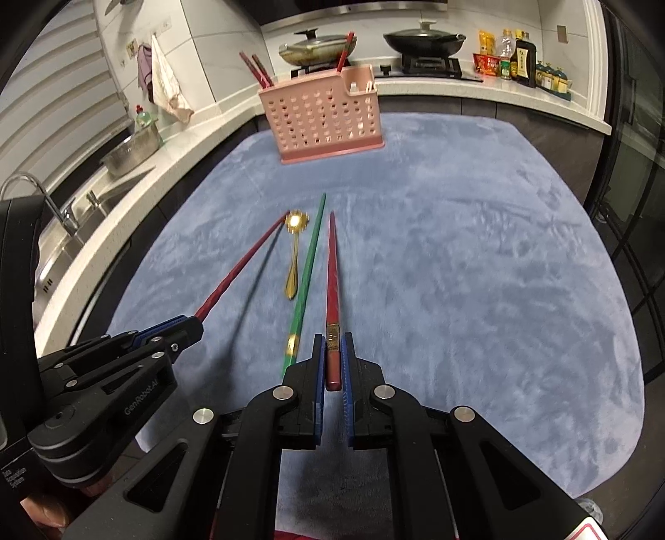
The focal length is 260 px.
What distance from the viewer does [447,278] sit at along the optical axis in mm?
220

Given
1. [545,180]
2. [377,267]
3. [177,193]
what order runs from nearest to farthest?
[377,267] → [545,180] → [177,193]

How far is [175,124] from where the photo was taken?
29.76 inches

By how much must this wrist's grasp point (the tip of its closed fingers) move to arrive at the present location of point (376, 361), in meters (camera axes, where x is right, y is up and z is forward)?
(0.031, -0.027, 0.060)

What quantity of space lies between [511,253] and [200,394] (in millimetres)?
333

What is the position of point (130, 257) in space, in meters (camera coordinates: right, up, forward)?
(-0.391, 0.042, 0.379)

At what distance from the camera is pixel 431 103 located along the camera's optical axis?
0.612 m

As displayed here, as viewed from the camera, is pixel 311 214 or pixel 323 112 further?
pixel 323 112

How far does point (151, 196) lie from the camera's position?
0.409 m

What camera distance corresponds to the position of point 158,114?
71.5cm

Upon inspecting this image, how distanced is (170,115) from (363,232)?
3.379 ft

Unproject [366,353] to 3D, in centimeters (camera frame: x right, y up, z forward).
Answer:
(2.5, -5.8, 19.5)

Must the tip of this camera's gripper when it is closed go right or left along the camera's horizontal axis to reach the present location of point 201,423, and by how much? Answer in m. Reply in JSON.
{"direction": "left", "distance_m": 0.037}

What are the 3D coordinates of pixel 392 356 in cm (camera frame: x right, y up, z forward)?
(4.5, -5.9, 18.9)

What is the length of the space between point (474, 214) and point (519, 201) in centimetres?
8.3

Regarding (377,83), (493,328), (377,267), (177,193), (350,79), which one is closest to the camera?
(493,328)

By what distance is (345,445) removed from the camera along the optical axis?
0.505 feet

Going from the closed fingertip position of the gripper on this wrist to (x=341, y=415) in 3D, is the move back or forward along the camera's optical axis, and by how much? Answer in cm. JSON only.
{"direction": "forward", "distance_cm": 3.9}

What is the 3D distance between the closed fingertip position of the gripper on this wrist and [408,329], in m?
0.091

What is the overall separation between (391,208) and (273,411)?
0.272 m

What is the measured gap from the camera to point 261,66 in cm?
32.2

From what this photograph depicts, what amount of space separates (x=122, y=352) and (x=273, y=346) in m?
0.128

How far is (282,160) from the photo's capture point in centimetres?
42.4

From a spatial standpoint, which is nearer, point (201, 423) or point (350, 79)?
point (201, 423)

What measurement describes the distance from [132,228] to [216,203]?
0.188 meters

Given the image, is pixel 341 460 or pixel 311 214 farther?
pixel 311 214

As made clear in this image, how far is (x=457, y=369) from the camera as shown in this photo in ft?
0.556
